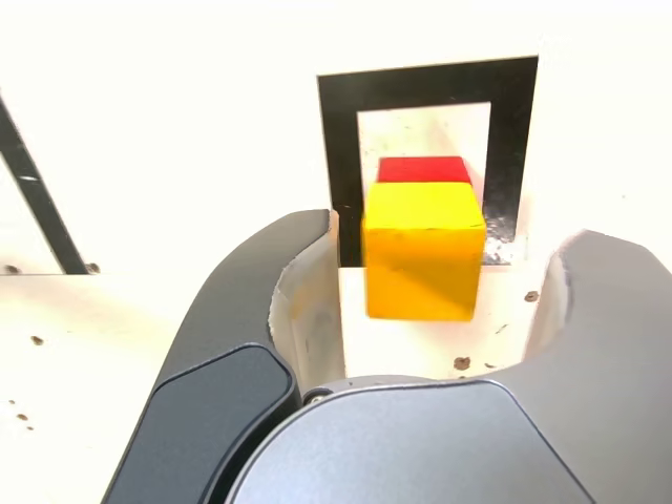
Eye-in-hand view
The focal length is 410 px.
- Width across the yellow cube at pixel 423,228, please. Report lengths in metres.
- 0.039 m
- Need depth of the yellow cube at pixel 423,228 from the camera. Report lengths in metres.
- 0.135 m
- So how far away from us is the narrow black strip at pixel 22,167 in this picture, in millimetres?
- 238 mm
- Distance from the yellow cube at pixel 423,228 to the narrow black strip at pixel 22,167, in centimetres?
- 23.9 cm
